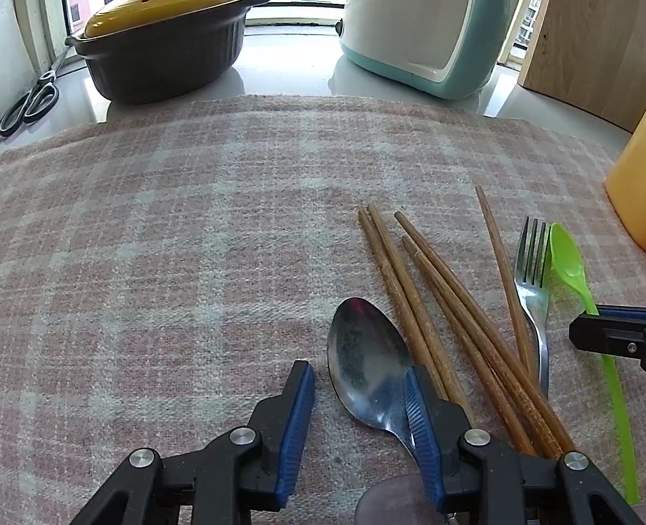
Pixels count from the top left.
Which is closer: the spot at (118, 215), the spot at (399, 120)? In this photo, of the spot at (118, 215) and the spot at (399, 120), the one closer to the camera is the spot at (118, 215).
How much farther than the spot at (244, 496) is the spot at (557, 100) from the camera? The spot at (557, 100) is farther from the camera than the spot at (244, 496) by 0.298 m.
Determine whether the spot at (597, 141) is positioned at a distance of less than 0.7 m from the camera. Yep
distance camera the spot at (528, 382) Measured from the camera, the spot at (528, 382) is 0.114 m away.
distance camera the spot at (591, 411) The camera is separated from the spot at (591, 411) by 0.118 m.
